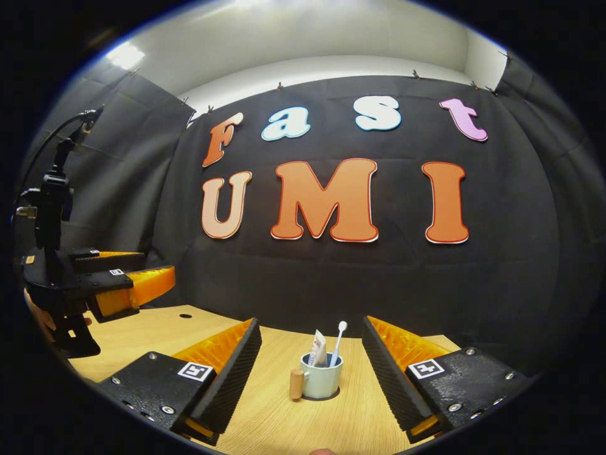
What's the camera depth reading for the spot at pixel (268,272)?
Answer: Close to 726mm.
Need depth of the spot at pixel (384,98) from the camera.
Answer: Roughly 625mm from the viewpoint.
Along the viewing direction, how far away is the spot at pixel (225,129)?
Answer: Estimated at 954mm.
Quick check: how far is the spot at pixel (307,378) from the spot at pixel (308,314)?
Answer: Close to 413mm.
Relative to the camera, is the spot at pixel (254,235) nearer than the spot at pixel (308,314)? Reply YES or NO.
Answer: NO
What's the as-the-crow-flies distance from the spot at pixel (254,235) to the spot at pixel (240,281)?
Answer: About 225mm apart.
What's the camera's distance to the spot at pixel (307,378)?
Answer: I'd say 243mm.
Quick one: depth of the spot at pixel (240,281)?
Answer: It's roughly 774mm from the lens.
